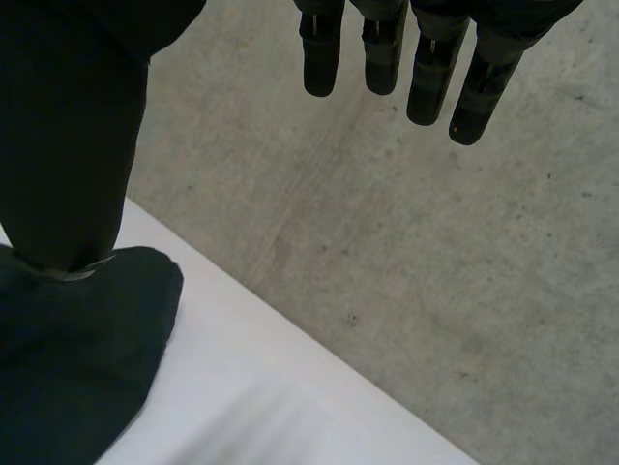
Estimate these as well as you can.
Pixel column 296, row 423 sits 451 mm from the camera.
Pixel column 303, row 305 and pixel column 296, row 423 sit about 276 mm from each other.
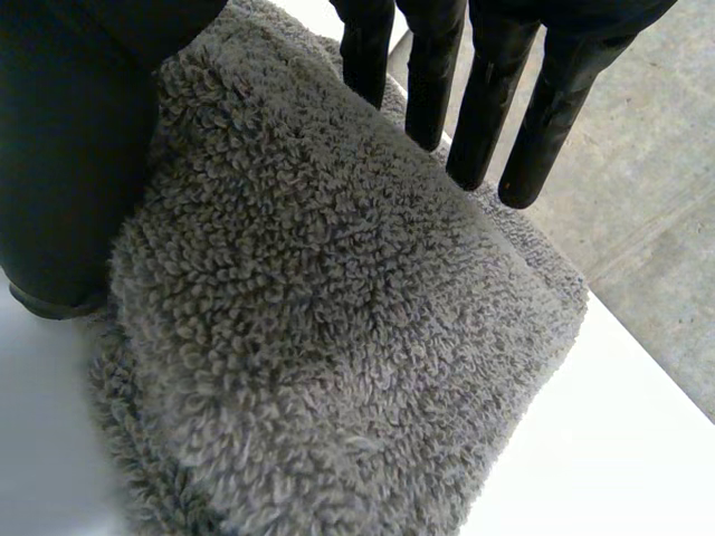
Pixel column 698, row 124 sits 561 mm from the camera.
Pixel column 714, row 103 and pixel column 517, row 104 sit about 253 mm from each other.
